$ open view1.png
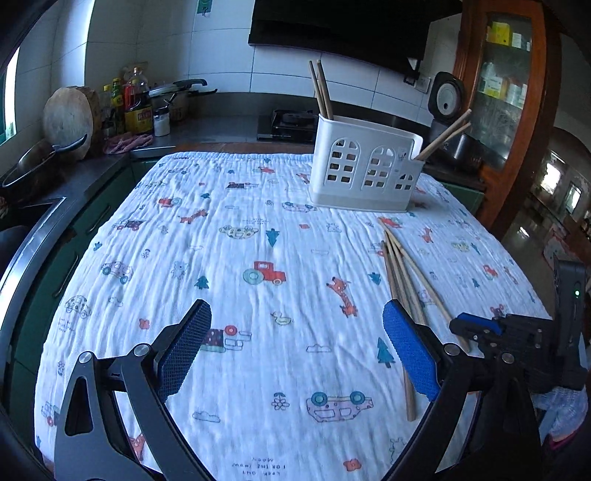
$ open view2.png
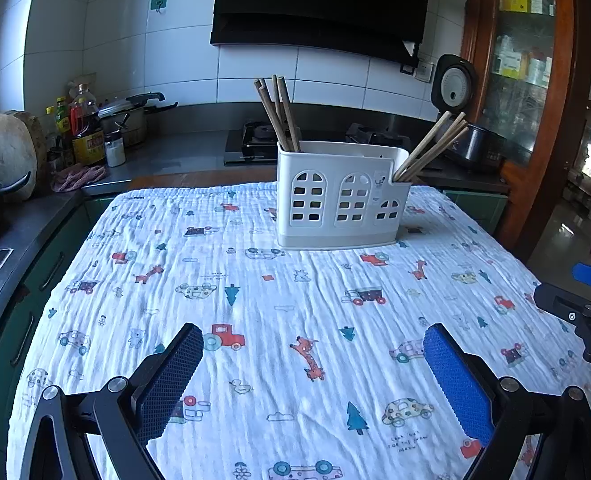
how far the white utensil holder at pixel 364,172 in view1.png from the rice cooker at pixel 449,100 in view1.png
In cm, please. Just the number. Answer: 116.0
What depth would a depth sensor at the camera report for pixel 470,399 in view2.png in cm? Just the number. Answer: 6.3
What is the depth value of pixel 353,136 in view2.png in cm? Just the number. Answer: 104.7
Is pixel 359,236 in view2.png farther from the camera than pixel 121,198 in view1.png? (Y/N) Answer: N.
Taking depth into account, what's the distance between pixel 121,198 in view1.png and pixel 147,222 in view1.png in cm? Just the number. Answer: 45.2
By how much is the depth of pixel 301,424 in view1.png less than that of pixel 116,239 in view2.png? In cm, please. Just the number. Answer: 26.4
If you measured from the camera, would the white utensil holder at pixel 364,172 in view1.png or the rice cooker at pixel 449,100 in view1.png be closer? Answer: white utensil holder
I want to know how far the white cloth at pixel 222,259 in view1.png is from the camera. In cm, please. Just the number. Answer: 25.6
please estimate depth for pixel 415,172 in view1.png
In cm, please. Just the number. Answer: 35.2
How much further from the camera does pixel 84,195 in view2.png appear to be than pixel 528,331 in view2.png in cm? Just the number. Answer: 35.1
